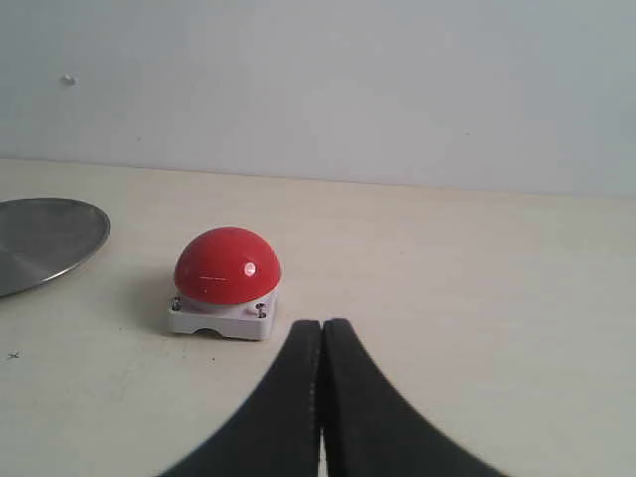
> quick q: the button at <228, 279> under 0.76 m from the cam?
Yes.
